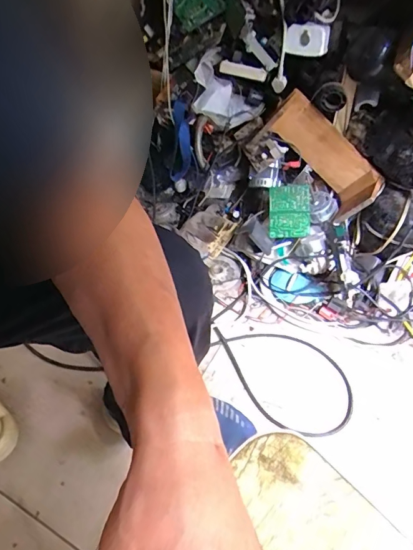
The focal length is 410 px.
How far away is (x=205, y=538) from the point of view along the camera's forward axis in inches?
6.44

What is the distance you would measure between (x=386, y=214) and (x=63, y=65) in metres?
0.813

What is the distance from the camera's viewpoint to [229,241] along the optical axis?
1065 millimetres

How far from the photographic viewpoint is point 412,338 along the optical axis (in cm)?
93.2

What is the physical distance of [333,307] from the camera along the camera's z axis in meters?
0.964

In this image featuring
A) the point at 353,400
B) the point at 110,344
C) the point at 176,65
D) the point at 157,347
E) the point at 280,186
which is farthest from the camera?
the point at 280,186

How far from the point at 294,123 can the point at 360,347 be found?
54.3cm

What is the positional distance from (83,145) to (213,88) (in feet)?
1.168

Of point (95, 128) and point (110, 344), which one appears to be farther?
point (95, 128)

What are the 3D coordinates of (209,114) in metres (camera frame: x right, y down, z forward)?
(0.007, -0.381, 0.966)

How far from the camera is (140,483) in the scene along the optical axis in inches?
6.87

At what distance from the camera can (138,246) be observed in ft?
0.916

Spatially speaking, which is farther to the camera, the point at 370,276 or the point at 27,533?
the point at 370,276

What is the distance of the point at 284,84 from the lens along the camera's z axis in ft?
3.035

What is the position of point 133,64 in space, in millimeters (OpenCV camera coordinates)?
(-190, -545, 1054)

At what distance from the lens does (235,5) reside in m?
0.898

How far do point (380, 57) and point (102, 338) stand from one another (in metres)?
0.853

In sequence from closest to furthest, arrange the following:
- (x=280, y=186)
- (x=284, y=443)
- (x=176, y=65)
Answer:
(x=284, y=443) < (x=176, y=65) < (x=280, y=186)

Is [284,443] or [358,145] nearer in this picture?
[284,443]

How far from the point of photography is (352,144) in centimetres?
96.0

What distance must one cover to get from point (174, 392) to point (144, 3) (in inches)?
40.23

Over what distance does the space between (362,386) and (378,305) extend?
0.662 ft

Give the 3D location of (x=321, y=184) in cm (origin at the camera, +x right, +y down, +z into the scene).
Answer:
(29.6, -23.3, 104.6)
